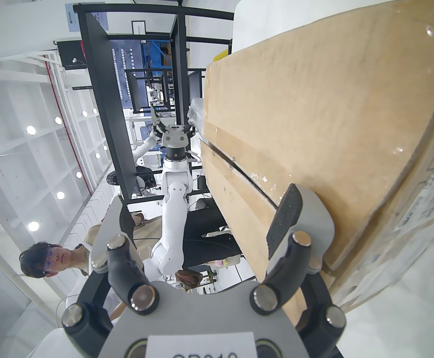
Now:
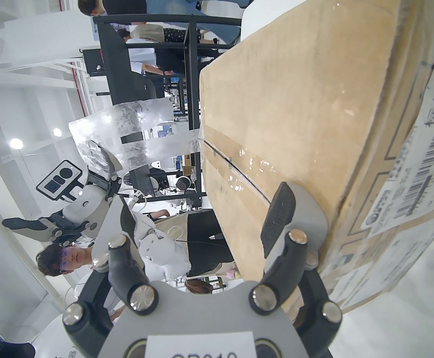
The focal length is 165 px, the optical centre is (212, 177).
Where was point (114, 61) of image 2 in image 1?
[96, 52]
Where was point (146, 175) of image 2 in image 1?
[133, 174]
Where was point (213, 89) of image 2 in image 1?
[219, 85]
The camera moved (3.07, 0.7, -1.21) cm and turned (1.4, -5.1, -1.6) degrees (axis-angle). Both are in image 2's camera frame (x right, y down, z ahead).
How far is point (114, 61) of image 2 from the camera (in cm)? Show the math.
Match in image 1: (96, 52)
Lens distortion: too large to triangulate
Estimated depth ≈ 66.7 cm
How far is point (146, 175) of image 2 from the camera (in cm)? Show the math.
Match in image 1: (133, 174)
Lens distortion: small
With the camera's turn undone = (133, 174) rotated by (-1.4, 5.1, 1.6) degrees = (150, 176)
Parallax in x = 150 - 146 = 4 px, too small to triangulate
Estimated depth ≈ 98.4 cm
